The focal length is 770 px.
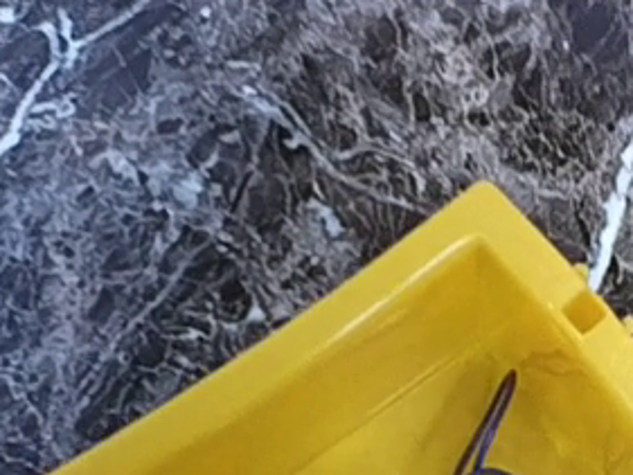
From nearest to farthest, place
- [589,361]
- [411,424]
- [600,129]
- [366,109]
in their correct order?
[589,361] → [411,424] → [600,129] → [366,109]

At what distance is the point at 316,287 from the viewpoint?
0.238 metres

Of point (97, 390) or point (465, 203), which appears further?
point (97, 390)

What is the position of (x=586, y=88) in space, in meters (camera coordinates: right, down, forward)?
(0.091, -0.047, 0.244)

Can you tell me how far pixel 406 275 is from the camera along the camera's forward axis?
15.1 cm

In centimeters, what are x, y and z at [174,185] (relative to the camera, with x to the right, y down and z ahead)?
(-4.9, -1.8, 26.2)

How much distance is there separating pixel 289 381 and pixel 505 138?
0.130 metres

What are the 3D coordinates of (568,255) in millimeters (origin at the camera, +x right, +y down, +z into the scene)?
(76, 6, 225)

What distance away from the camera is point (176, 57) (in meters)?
0.285

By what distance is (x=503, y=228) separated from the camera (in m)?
0.150

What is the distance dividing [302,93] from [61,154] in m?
0.094

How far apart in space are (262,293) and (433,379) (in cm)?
6.0

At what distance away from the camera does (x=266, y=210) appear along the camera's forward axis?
251mm

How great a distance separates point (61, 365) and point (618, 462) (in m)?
0.173

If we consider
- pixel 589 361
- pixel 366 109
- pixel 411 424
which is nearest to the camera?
pixel 589 361

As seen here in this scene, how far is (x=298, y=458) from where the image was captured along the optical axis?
20.2cm

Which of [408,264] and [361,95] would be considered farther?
[361,95]

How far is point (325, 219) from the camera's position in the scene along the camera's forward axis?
246mm

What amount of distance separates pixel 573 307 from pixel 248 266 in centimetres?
12.5

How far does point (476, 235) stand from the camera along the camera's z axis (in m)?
0.151

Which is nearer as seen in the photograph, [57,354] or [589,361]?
[589,361]

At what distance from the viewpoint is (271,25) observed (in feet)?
0.923

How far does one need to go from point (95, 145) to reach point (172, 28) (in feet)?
0.185
